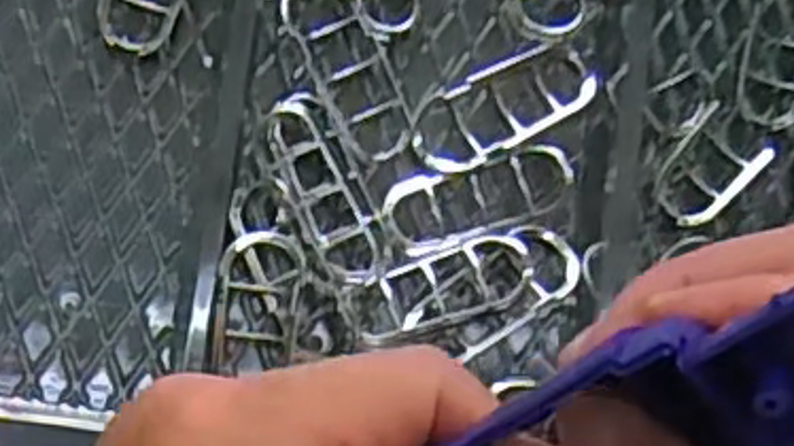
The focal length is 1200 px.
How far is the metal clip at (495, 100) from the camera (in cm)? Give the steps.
Endpoints: (415, 155), (594, 68)
Physical size ≈ 5.4 cm
Apparent size = √((594 - 415)² + (155 - 68)²) = 199 px
Depth = focal length × physical size / apparent size = 1200 × 5.4 / 199 = 32.6 cm
